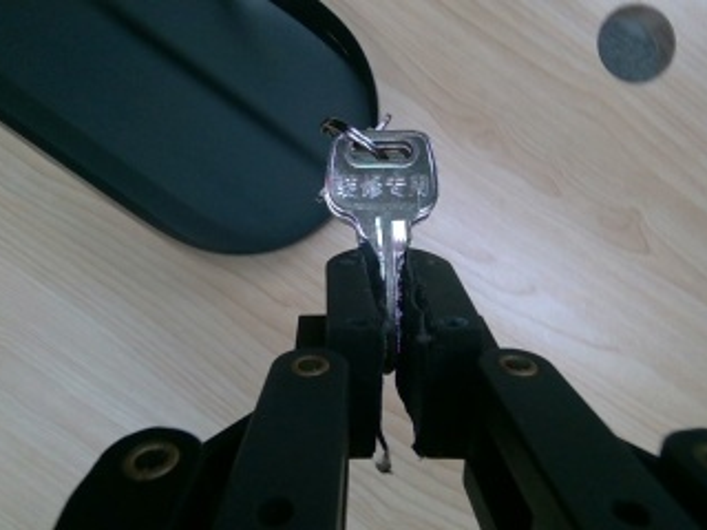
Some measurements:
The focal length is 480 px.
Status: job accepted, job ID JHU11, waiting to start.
**Could you work out the distance between the point seen at column 381, row 193 and the tray seen at column 155, row 122?**
My estimate is 23.1 centimeters.

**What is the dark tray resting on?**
A light wood-grain surface

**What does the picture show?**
A black gripper holds a silver key with a ring above a light wood-grain surface, beside a dark rounded tray.

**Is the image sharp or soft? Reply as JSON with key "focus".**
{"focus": "soft"}

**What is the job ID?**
JHU11

